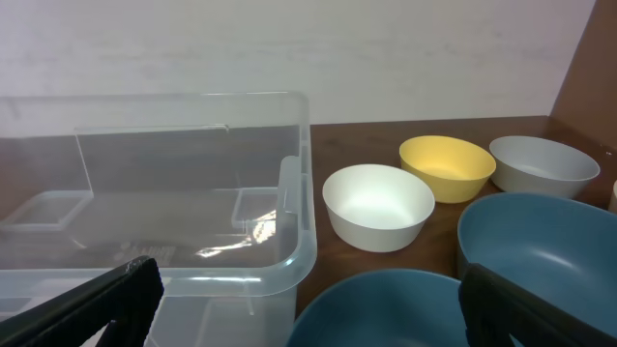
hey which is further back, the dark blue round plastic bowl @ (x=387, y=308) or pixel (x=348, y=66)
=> Pixel (x=348, y=66)
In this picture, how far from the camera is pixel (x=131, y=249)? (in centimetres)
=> ~33.4 centimetres
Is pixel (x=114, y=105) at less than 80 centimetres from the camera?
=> Yes
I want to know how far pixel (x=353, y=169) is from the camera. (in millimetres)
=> ~390 millimetres
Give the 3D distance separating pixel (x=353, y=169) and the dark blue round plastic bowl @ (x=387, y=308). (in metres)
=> ~0.184 metres
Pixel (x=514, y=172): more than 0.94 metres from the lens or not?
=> No
